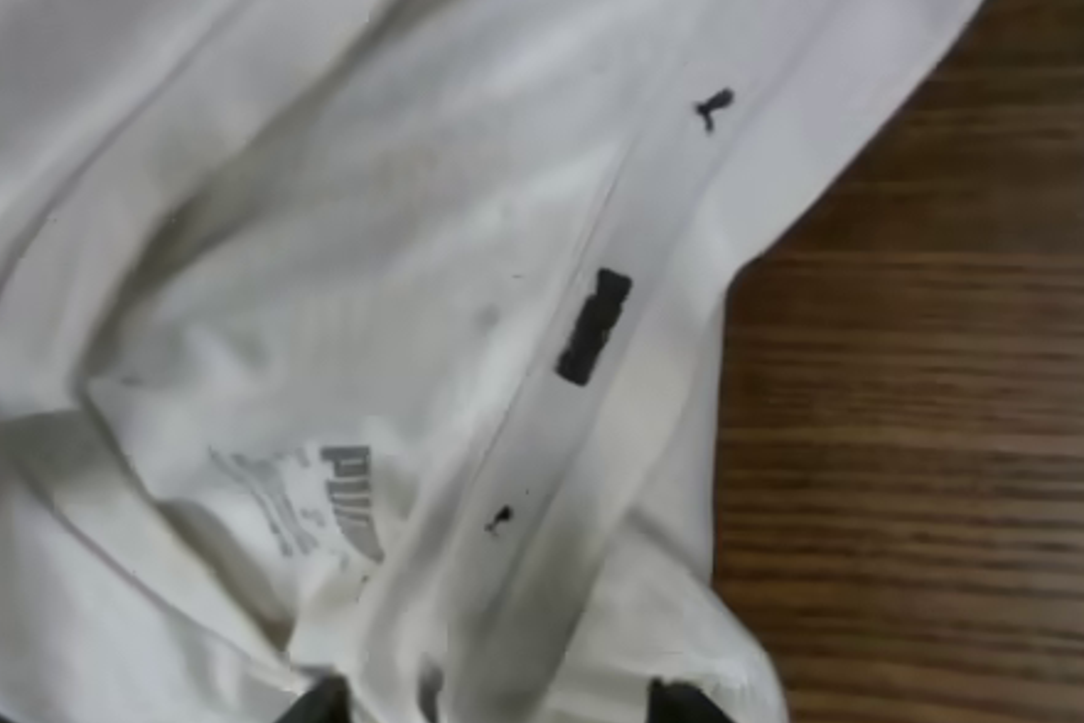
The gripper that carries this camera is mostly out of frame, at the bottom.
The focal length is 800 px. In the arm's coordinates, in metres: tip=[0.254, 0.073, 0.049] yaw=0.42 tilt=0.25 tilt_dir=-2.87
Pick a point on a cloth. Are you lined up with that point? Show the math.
Cloth: pixel (195, 527)
Where the gripper would land: (563, 586)
Offset right in the picture ≈ -0.060 m
Offset up in the picture ≈ 0.003 m
Picture right, in the arm's axes = (cos(yaw), sin(yaw)) = (cos(0.42), sin(0.42)) = (0.913, 0.408)
Picture up, in the arm's axes = (-sin(yaw), cos(yaw)) = (-0.408, 0.913)
Move = offset right * picture right + offset up * picture up = -0.060 * (0.913, 0.408) + 0.003 * (-0.408, 0.913) = (-0.056, -0.022) m
New position = tip + move = (0.254, 0.073) + (-0.056, -0.022) = (0.198, 0.051) m
Length of the move = sqrt((-0.056)^2 + (-0.022)^2) = 0.060 m
Lined up (within 0.02 m)? 0.060 >= 0.02, so no
